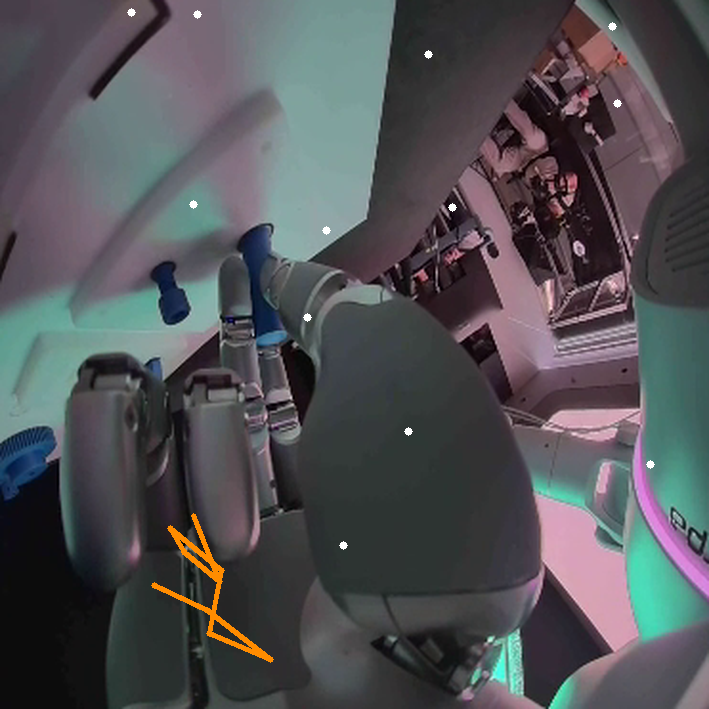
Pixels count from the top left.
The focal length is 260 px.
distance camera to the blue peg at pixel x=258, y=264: 11.4 cm
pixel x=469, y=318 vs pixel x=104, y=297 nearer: pixel x=104, y=297
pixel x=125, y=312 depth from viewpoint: 9.1 cm
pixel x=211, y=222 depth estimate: 9.1 cm
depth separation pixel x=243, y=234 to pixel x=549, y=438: 22.8 cm
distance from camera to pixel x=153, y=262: 8.2 cm
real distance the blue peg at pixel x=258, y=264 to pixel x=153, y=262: 4.8 cm
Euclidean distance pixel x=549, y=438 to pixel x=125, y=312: 50.5 cm
